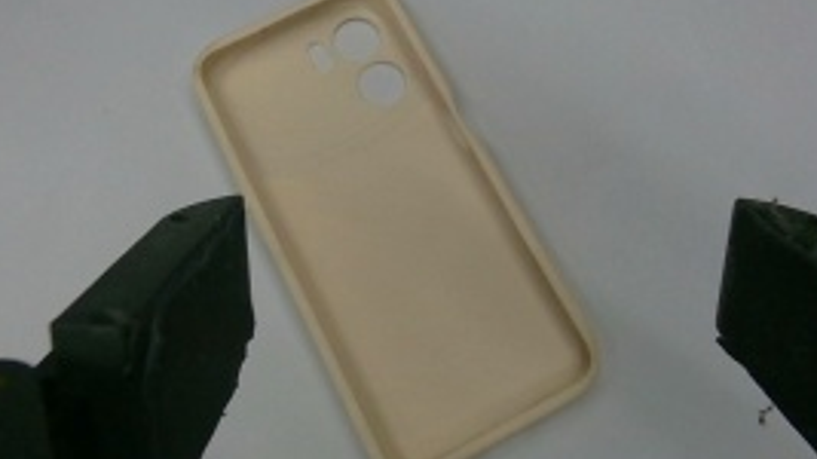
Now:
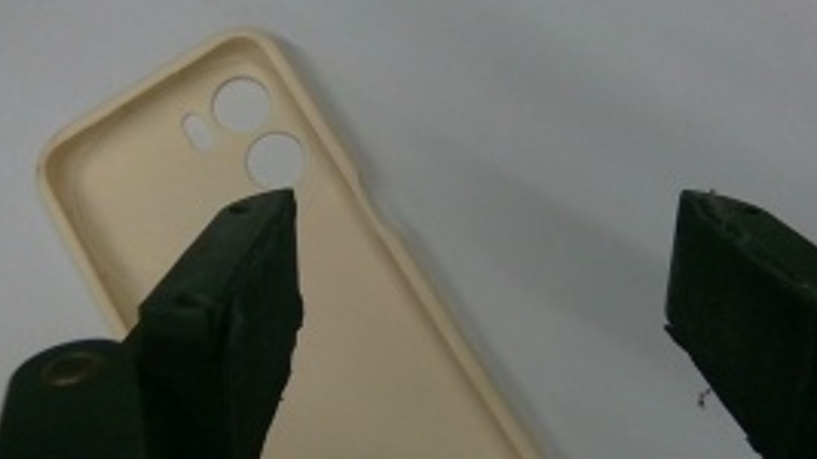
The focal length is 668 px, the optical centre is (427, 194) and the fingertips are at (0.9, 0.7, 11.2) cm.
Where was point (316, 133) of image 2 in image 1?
[416, 64]
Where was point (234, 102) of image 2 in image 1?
[350, 37]
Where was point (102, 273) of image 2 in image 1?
[241, 157]
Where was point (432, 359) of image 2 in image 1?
[499, 245]
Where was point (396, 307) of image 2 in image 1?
[471, 203]
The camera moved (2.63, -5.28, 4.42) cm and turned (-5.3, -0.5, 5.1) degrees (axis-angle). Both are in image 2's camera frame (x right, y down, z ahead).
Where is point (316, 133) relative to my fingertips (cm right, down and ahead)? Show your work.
In image 1: (416, 64)
Lens distortion: small
With the camera's turn undone = (416, 64) rotated by (5.3, 0.5, -5.1) degrees = (407, 0)
Parallax in y = 0 - 133 = -133 px
Pixels from centre = 0 - 194 = -194 px
Depth = (focal length * move down - pixels from centre * move ahead) / parallax = (668 * (-5.28) - (-194) * 4.42) / (-133) = (-3527.04 - (-857.48)) / (-133) = -2669.56 / (-133) = 20.1 cm
Right of the camera = (x - centre x) * depth / focal length = (316 - 427) * 20.1 / 668 = -3.3 cm
Down from the camera = (y - centre y) * depth / focal length = (133 - 194) * 20.1 / 668 = -1.8 cm
Offset = (right, down, depth) - fingertips = (-3.3, -1.8, 20.1) - (0.9, 0.7, 11.2) = (-4.2, -2.5, 8.9) cm
If I closed now, would that point be between the fingertips? no
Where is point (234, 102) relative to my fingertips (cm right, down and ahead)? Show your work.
In image 1: (350, 37)
Lens distortion: small
With the camera's turn undone = (350, 37) rotated by (5.3, 0.5, -5.1) degrees = (337, -22)
Parallax in y = -22 - 102 = -124 px
Pixels from centre = -22 - 194 = -216 px
Depth = (focal length * move down - pixels from centre * move ahead) / parallax = (668 * (-5.28) - (-216) * 4.42) / (-124) = (-3527.04 - (-954.72)) / (-124) = -2572.32 / (-124) = 20.7 cm
Right of the camera = (x - centre x) * depth / focal length = (234 - 427) * 20.7 / 668 = -6.0 cm
Down from the camera = (y - centre y) * depth / focal length = (102 - 194) * 20.7 / 668 = -2.9 cm
Offset = (right, down, depth) - fingertips = (-6.0, -2.9, 20.7) - (0.9, 0.7, 11.2) = (-6.9, -3.6, 9.5) cm
If I closed now, would that point be between the fingertips? no
